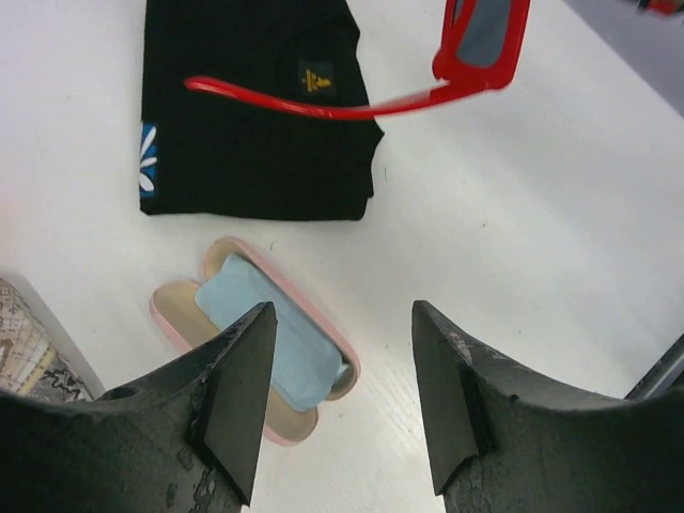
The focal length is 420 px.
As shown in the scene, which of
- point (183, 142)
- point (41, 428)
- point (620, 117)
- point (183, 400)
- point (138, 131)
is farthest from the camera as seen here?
point (620, 117)

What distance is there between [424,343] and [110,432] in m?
0.091

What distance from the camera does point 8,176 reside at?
0.366 meters

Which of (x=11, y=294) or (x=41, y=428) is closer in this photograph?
(x=41, y=428)

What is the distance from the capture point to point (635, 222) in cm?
44.5

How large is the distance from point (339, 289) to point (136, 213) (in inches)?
7.65

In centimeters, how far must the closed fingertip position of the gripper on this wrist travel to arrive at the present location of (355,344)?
22.1

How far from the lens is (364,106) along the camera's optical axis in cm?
42.5

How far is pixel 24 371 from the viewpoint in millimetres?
289

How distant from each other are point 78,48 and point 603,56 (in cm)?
60.2

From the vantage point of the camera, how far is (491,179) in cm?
43.5

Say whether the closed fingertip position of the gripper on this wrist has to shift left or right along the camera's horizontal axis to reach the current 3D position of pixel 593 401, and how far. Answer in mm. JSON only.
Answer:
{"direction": "right", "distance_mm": 38}

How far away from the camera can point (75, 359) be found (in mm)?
328

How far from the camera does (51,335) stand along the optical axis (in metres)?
0.331

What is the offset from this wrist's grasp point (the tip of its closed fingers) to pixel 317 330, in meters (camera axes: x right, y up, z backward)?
(-0.021, -0.039, -0.172)

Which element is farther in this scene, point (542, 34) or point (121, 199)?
point (542, 34)

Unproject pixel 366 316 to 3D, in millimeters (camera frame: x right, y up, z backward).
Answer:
(16, -54, -371)

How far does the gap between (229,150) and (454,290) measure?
0.245m

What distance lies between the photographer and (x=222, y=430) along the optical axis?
0.274 feet

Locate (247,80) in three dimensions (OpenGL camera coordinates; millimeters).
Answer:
(-99, 171, -406)

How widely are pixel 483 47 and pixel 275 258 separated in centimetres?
24.2

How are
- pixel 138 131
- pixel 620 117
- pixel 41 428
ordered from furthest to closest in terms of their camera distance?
1. pixel 620 117
2. pixel 138 131
3. pixel 41 428

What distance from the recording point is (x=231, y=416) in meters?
0.089

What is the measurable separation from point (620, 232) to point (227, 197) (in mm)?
402

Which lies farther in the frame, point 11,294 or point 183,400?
point 11,294

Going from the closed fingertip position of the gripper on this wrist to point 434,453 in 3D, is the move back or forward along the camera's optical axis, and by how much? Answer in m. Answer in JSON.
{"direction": "back", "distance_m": 0.038}

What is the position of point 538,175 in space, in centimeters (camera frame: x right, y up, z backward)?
(20.3, 8.6, -44.5)
